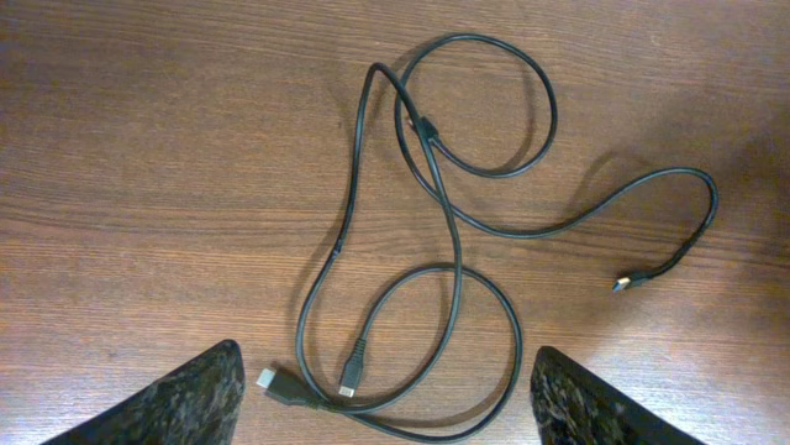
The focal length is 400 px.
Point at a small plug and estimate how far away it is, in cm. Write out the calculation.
Position in the image: (352, 370)
Endpoints: (346, 395), (360, 339)
Size in the image = sqrt((360 - 346)^2 + (395 - 339)^2) = 58 px
Physical size: about 4.5 cm
Depth = focal length * physical size / size in the image = 400 * 4.5 / 58 = 31.0 cm
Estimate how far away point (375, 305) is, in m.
0.335
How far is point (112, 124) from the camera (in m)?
0.340
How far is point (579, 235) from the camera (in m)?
0.365
